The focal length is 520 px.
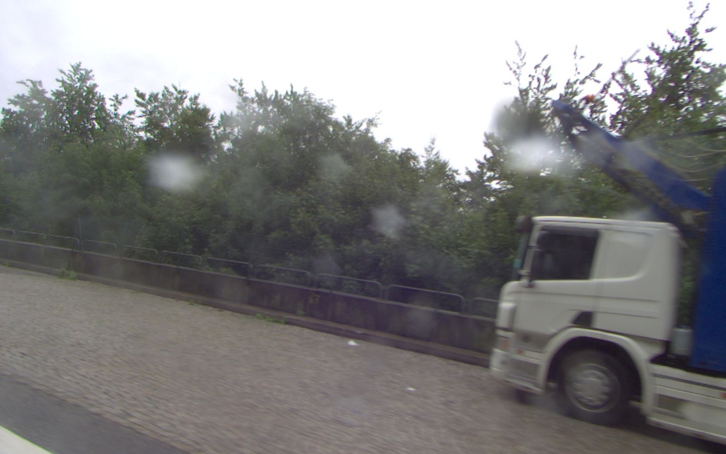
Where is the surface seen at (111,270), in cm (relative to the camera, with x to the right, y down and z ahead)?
(-844, 142, 1717)

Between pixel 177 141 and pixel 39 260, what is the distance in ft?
48.2

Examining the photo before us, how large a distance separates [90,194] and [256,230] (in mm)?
11360

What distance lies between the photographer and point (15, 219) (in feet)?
92.7

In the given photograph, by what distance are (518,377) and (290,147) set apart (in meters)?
15.4

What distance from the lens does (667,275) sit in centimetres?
634

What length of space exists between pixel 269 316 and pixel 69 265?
967 cm

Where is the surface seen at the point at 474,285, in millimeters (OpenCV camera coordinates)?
(3847, 1947, 17672)

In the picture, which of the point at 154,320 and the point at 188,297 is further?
the point at 188,297

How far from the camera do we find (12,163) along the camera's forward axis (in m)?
38.7

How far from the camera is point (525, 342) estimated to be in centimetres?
720

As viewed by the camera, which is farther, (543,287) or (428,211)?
(428,211)

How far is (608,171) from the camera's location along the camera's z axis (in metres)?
9.13

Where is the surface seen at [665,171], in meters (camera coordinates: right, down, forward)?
(3.74, -0.66, 6.49)

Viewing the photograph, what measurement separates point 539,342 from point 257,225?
13.5 meters

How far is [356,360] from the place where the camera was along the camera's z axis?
8615 mm

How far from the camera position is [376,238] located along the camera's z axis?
1904 cm

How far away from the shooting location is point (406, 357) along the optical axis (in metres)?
9.81

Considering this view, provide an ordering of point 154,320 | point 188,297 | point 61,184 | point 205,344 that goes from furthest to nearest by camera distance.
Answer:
point 61,184, point 188,297, point 154,320, point 205,344

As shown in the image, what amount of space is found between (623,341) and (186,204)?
800 inches

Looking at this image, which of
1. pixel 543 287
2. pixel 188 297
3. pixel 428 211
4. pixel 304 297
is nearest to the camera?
pixel 543 287

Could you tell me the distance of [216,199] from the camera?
2117 cm

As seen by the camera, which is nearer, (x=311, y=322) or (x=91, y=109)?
(x=311, y=322)
